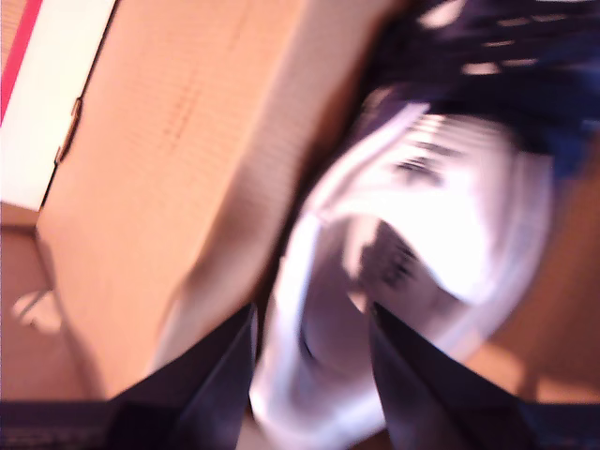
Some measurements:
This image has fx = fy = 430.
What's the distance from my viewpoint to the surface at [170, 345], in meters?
The camera is 0.139 meters from the surface at [170, 345].
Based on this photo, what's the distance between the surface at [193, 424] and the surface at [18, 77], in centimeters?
It's about 26.8 centimeters.
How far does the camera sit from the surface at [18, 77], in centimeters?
25.9 centimeters, roughly.
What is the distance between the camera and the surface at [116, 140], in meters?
Looks like 0.206 meters.
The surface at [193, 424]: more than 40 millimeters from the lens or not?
yep
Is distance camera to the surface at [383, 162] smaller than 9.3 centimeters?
nope
